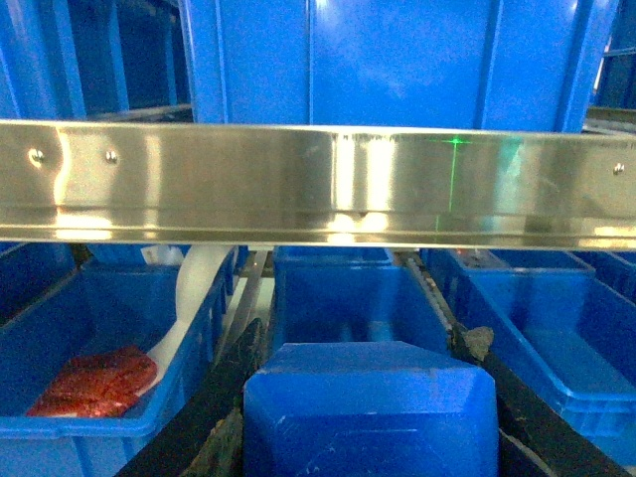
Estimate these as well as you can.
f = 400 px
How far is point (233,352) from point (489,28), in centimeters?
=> 31.1 cm
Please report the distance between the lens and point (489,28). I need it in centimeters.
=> 29.4 cm
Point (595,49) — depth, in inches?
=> 12.0 in
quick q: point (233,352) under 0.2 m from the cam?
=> yes
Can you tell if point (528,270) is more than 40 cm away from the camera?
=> yes
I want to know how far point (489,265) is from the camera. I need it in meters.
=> 1.043 m
